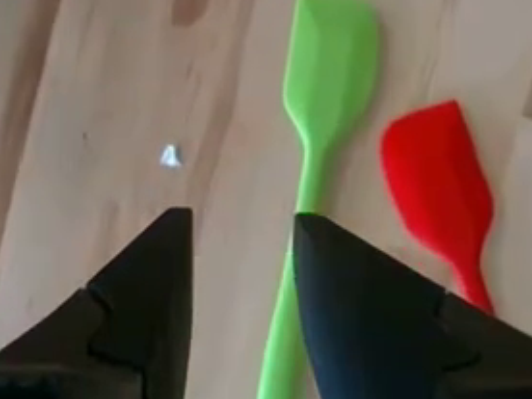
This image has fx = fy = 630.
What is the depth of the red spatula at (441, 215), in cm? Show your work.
Actual size ≈ 3.9 cm
Opposite edges: (405, 228), (492, 198)
Size in pixels = √((492 - 405)² + (228 - 198)²) = 92 px
Depth = focal length · actual size / size in pixels = 630 · 3.9 / 92 = 26.7 cm
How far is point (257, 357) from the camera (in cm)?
29.3
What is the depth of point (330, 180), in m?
0.285
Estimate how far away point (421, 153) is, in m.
0.271
